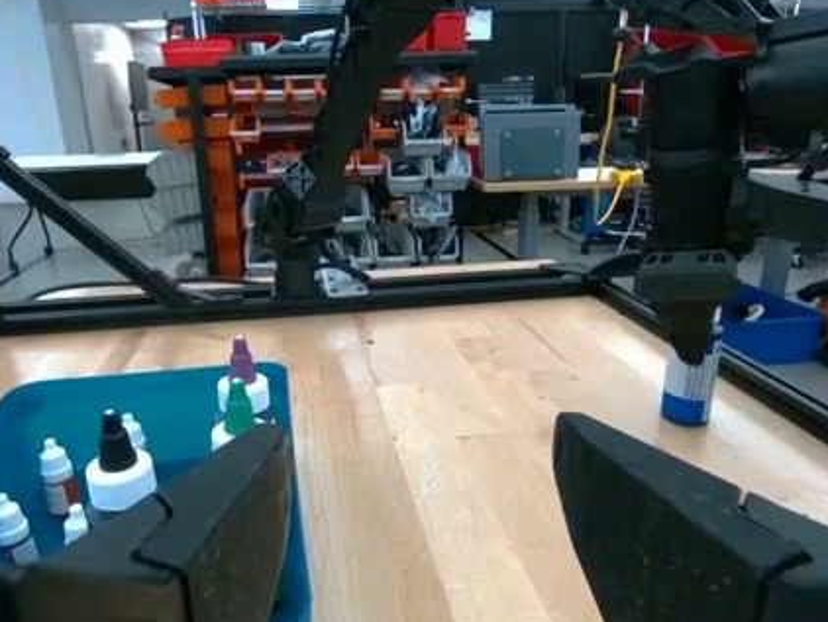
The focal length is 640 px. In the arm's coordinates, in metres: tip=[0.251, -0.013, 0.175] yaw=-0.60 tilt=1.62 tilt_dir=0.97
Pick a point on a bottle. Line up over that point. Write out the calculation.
Bottle: at (10, 524)
Going straight down, the gripper lands: below the image
Offset right in the image ≈ -0.201 m
Offset up in the image ≈ 0.185 m
Image right, in the arm's axes = (cos(yaw), sin(yaw)) = (cos(-0.60), sin(-0.60)) = (0.825, -0.565)
Image up, in the arm's axes = (-sin(yaw), cos(yaw)) = (0.565, 0.825)
Move = offset right × image right + offset up × image up = -0.201 × (0.825, -0.565) + 0.185 × (0.565, 0.825) = (-0.061, 0.266) m
Target = tip + move = (0.251, -0.013) + (-0.061, 0.266) = (0.190, 0.253) m
Length of the move = √((-0.061)² + 0.266²) = 0.273 m
Already lined up (within 0.02 m)? 0.273 ≥ 0.02, so no
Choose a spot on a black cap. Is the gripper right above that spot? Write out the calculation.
Black cap: at (118, 456)
Going straight down, the gripper lands: below the image
Offset right in the image ≈ -0.115 m
Offset up in the image ≈ 0.136 m
Image right, in the arm's axes = (cos(yaw), sin(yaw)) = (cos(-0.60), sin(-0.60)) = (0.825, -0.565)
Image up, in the arm's axes = (-sin(yaw), cos(yaw)) = (0.565, 0.825)
Move = offset right × image right + offset up × image up = -0.115 × (0.825, -0.565) + 0.136 × (0.565, 0.825) = (-0.018, 0.177) m
Target = tip + move = (0.251, -0.013) + (-0.018, 0.177) = (0.233, 0.164) m
Length of the move = √((-0.018)² + 0.177²) = 0.178 m
Lined up (within 0.02 m)? 0.178 ≥ 0.02, so no
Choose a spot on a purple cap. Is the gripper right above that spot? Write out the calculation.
Purple cap: at (240, 356)
Going straight down, the gripper lands: below the image
Offset right in the image ≈ -0.078 m
Offset up in the image ≈ 0.219 m
Image right, in the arm's axes = (cos(yaw), sin(yaw)) = (cos(-0.60), sin(-0.60)) = (0.825, -0.565)
Image up, in the arm's axes = (-sin(yaw), cos(yaw)) = (0.565, 0.825)
Move = offset right × image right + offset up × image up = -0.078 × (0.825, -0.565) + 0.219 × (0.565, 0.825) = (0.059, 0.225) m
Target = tip + move = (0.251, -0.013) + (0.059, 0.225) = (0.310, 0.212) m
Length of the move = √(0.059² + 0.225²) = 0.233 m
Lined up (within 0.02 m)? 0.233 ≥ 0.02, so no
